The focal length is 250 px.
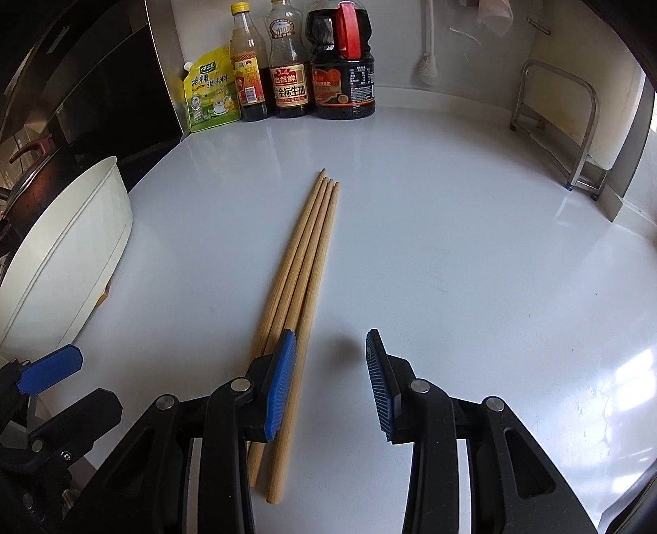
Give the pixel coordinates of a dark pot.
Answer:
(24, 180)

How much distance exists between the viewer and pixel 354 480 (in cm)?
9.1

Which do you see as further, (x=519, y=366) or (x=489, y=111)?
(x=489, y=111)

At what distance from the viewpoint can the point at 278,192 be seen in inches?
8.83

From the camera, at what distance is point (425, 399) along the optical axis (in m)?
0.070

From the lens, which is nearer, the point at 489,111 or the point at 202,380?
the point at 202,380

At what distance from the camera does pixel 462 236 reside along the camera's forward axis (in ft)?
0.572

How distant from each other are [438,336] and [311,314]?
74mm

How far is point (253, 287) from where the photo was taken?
162 millimetres

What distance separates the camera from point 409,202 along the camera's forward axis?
20.1 centimetres

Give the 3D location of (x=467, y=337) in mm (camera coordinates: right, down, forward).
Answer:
(79, 33, 129)

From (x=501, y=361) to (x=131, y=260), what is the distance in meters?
0.316

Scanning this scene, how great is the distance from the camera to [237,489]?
0.039 m

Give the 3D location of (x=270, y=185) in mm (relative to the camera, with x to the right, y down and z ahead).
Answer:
(-59, -93, 233)

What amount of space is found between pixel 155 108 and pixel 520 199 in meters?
0.633

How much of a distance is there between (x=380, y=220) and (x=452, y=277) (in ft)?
0.233

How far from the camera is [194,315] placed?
5.99 inches

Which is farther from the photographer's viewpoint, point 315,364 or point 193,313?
point 193,313

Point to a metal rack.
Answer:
[563,127]
